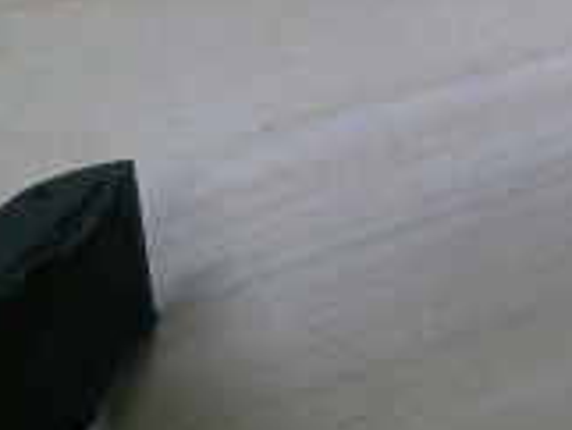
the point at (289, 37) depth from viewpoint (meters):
0.12
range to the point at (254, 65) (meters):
0.12
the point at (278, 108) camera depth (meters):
0.12
